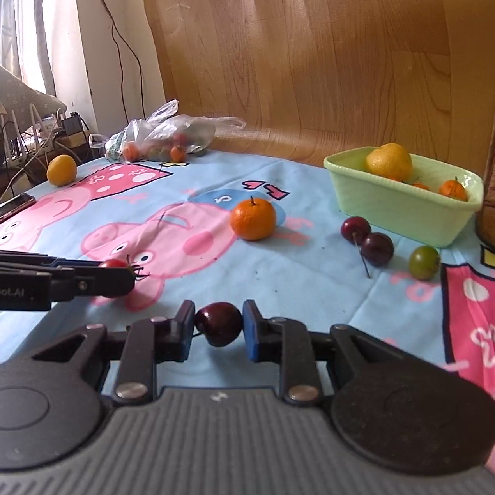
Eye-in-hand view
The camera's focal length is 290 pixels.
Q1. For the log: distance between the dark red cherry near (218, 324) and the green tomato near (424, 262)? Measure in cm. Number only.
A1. 15.9

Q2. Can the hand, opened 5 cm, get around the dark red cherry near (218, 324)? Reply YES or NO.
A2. YES.

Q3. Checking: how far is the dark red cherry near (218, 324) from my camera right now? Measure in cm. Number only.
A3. 13.4

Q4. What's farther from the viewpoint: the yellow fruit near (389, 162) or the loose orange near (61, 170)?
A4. loose orange

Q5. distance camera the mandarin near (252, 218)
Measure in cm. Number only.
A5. 25.0

